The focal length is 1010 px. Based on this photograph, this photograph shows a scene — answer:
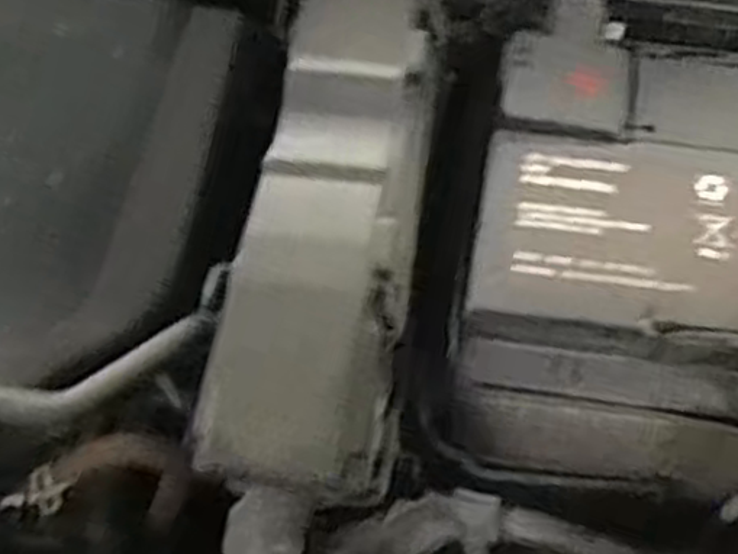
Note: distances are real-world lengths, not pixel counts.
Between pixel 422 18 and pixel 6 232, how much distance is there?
20.1 centimetres

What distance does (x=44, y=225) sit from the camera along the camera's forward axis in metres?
0.450

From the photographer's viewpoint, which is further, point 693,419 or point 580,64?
point 580,64

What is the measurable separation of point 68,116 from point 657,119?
260 mm

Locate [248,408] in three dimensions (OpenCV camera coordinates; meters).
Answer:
(-0.038, 0.043, 0.341)

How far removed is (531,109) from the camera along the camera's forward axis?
40.6 cm

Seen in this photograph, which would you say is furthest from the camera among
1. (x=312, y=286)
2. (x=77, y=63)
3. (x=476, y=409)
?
(x=77, y=63)

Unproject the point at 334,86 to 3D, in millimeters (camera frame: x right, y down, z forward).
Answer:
(-12, -76, 398)

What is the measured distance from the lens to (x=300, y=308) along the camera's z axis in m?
0.347

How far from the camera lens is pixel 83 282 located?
1.456ft

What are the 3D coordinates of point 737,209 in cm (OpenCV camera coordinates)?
(14.6, -2.7, 38.4)

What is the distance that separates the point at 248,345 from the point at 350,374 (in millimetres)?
36

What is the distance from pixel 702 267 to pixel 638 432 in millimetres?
68

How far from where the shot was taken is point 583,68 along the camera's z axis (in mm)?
415

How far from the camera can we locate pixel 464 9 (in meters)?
0.476

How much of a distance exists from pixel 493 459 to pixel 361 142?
0.448ft

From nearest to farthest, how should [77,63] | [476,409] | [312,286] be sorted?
[312,286]
[476,409]
[77,63]

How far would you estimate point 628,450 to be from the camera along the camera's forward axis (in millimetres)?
383

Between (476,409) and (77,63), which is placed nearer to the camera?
(476,409)

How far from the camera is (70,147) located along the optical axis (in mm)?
462

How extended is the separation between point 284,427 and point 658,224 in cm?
16.3

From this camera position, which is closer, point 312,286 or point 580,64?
point 312,286

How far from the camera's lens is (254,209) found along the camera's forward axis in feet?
1.217
